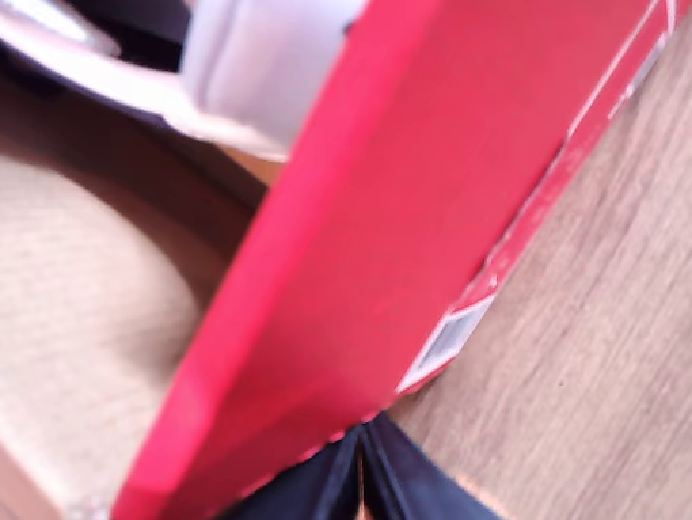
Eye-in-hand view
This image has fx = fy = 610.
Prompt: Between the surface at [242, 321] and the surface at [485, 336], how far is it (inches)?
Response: 3.3 in

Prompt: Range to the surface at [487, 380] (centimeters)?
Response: 13.4 cm

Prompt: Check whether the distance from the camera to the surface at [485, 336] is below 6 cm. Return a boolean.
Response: false

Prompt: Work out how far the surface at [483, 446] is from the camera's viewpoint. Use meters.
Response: 0.136 m

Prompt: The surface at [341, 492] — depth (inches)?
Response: 3.8 in

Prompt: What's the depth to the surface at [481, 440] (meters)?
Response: 0.136 m

